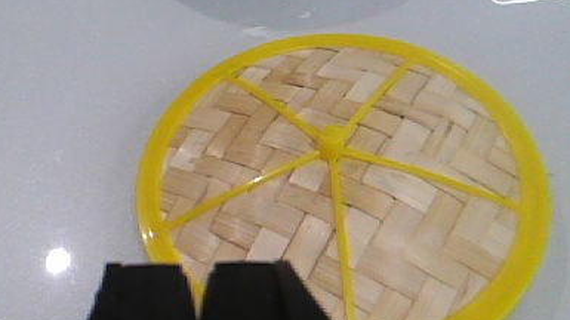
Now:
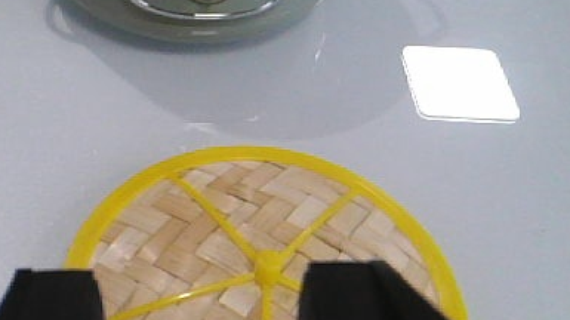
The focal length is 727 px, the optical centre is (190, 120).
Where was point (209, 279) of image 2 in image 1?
[276, 163]
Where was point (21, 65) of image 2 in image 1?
[70, 2]
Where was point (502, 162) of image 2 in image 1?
[565, 8]
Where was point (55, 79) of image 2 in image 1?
[104, 9]
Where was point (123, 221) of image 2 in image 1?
[187, 125]
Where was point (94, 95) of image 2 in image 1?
[143, 17]
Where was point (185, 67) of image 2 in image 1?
out of view
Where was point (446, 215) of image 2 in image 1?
[511, 70]
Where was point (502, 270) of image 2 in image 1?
out of view
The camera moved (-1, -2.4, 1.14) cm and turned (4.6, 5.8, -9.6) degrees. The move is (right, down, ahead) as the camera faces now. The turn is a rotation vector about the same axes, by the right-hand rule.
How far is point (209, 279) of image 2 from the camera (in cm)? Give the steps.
Match in image 1: (276, 163)
Lens distortion: small
Without the rotation = (276, 163) rotated by (-4.6, -5.8, 9.6) degrees = (189, 229)
Disparity in y = 229 - 279 = -50 px
Pixels from centre = 229 - 120 = 109 px
Depth = (focal length * move down - pixels from centre * move ahead) / disparity = (727 * (-2.4) - 109 * 1.14) / (-50) = (-1744.8 - 124.26) / (-50) = -1869.06 / (-50) = 37.4 cm
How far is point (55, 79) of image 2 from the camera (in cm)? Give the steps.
Match in image 1: (104, 9)
Lens distortion: small
Without the rotation = (104, 9) rotated by (-4.6, -5.8, 9.6) degrees = (45, 48)
Disparity in y = 48 - 79 = -31 px
Pixels from centre = 48 - 120 = -72 px
Depth = (focal length * move down - pixels from centre * move ahead) / disparity = (727 * (-2.4) - (-72) * 1.14) / (-31) = (-1744.8 - (-82.08)) / (-31) = -1662.72 / (-31) = 53.6 cm
